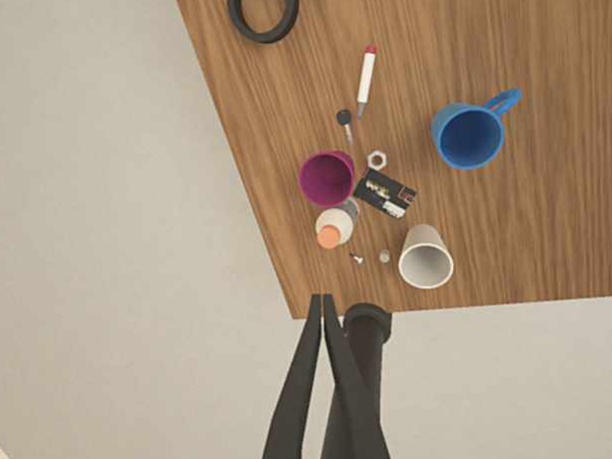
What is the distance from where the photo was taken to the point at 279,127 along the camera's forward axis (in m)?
0.510

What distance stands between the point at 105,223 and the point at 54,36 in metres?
0.873

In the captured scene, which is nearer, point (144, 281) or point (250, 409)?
point (144, 281)

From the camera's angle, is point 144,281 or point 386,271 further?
point 144,281

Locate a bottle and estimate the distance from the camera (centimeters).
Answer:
(336, 224), 44.2 centimeters

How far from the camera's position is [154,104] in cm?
137.8

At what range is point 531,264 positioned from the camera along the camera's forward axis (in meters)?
0.482

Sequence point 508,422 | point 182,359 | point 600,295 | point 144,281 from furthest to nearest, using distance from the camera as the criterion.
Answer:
point 182,359 > point 144,281 > point 508,422 > point 600,295

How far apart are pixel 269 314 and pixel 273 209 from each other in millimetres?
1197

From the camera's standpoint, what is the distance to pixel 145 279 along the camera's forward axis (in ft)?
5.980

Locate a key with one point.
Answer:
[345,122]

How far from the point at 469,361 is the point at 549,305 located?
41.3 cm

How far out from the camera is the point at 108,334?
2127mm

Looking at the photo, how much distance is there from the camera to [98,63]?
1.378 m

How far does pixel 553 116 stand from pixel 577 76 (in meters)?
0.048

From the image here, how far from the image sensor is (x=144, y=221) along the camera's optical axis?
165.3 centimetres

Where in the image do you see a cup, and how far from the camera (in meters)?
[327, 178], 0.516 meters

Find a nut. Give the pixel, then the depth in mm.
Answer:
[374, 165], 482 mm

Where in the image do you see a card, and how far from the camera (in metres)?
[383,193], 0.503 metres

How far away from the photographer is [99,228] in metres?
1.765

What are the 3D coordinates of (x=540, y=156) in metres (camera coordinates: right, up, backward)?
(0.314, 0.098, -0.424)

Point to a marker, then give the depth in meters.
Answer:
(365, 77), 0.435 meters

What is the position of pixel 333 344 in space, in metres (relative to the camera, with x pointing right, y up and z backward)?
(0.012, -0.050, -0.139)
